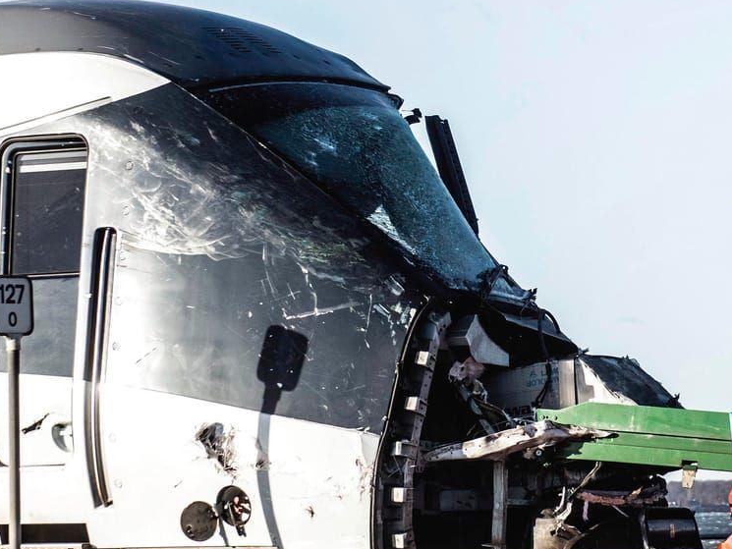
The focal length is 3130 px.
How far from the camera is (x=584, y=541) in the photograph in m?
17.8

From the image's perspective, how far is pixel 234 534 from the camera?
16918 millimetres

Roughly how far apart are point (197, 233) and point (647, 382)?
3.31 meters

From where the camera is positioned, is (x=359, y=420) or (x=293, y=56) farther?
(x=293, y=56)

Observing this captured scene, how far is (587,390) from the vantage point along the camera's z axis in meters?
18.6

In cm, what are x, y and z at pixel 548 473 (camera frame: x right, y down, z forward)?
(104, 114, 1790)

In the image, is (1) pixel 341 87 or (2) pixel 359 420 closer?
(2) pixel 359 420

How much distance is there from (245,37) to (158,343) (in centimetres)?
342

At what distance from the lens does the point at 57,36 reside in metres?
18.8

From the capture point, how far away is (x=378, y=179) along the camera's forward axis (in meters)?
19.0

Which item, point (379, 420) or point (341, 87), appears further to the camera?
point (341, 87)

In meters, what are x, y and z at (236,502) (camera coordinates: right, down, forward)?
(-0.70, 1.23, 16.85)

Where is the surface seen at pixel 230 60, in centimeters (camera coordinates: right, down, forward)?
(-83, -131, 1908)

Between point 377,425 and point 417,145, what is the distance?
457 cm

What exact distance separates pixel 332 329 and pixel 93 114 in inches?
84.2

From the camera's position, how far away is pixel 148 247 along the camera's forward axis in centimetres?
1748

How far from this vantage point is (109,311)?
1740 cm

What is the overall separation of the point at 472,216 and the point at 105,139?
15.9 feet

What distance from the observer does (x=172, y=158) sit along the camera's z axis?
58.2 feet

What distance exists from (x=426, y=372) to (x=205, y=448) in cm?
126

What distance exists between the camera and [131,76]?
18205 mm
